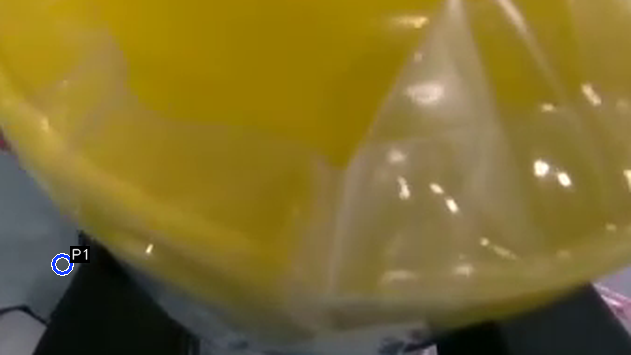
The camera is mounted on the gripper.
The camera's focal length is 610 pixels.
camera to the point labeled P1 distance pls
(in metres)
1.145
